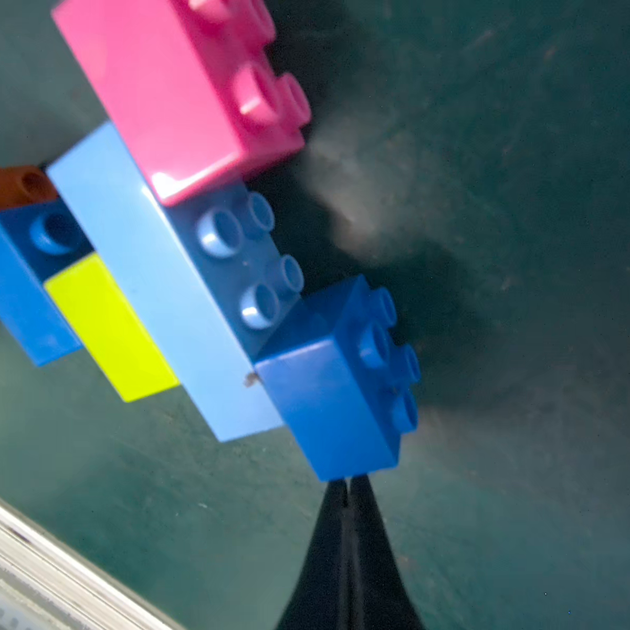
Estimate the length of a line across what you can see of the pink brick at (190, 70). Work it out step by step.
Real size ≈ 3.5 cm
Endpoints: (108, 115), (274, 25)
Apparent size = sqrt((274 - 108)^2 + (115 - 25)^2) = 189 px
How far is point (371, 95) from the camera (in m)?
0.079
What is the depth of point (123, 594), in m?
0.190
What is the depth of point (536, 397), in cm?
9.7
